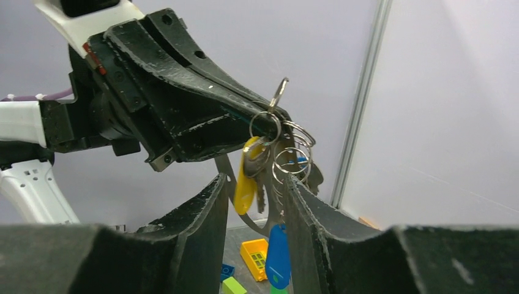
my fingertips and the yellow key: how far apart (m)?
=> 0.01 meters.
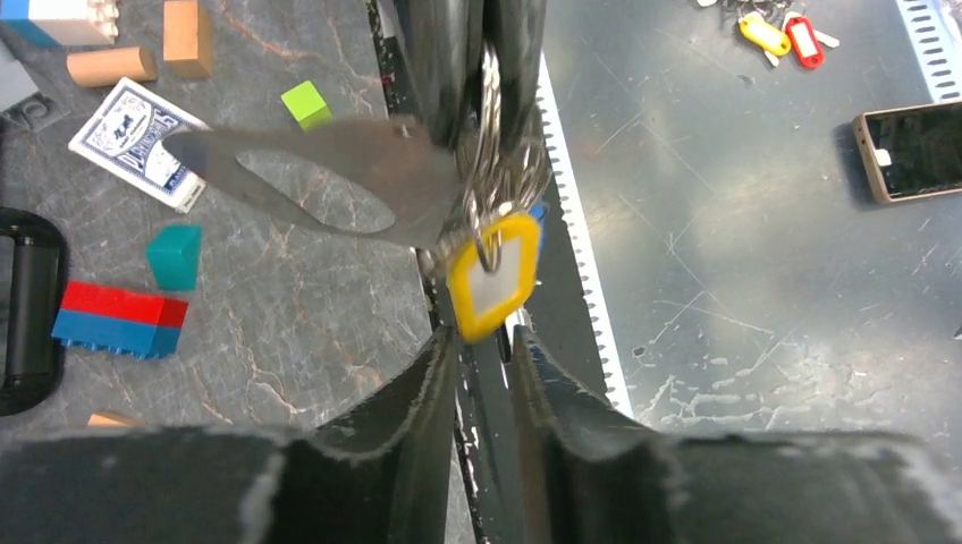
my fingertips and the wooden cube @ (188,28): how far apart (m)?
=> 0.37 meters.
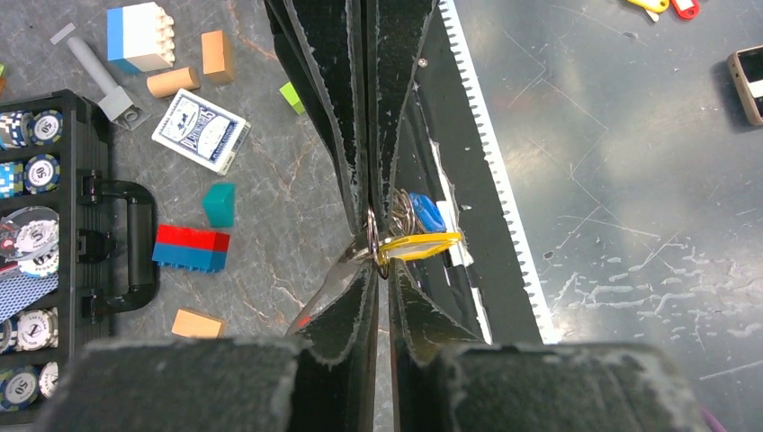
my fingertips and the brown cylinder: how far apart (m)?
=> 0.40 meters.
